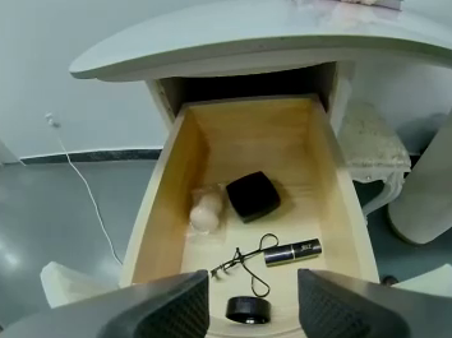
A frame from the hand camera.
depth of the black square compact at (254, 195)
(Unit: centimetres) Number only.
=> 28.3
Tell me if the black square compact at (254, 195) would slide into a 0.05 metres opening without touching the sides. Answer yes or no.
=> no
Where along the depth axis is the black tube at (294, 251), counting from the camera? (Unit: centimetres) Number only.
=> 23.8
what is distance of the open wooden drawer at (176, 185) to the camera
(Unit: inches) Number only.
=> 9.8
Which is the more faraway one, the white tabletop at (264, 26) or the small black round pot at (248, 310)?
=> small black round pot
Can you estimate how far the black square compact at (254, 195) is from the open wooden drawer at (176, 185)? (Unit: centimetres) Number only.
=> 11.1
